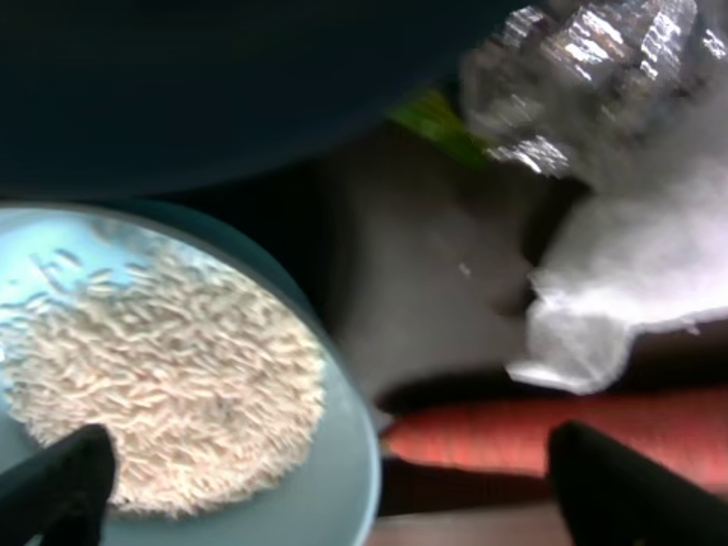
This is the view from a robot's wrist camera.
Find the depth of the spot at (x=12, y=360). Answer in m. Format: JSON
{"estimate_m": 0.130}

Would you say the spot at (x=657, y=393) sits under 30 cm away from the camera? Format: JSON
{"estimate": true}

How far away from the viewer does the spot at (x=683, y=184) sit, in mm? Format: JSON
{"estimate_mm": 103}

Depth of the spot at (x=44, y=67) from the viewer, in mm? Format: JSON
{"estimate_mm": 90}

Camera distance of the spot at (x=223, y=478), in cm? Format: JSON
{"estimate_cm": 14.0}

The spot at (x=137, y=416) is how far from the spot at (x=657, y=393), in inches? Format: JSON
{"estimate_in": 6.1}

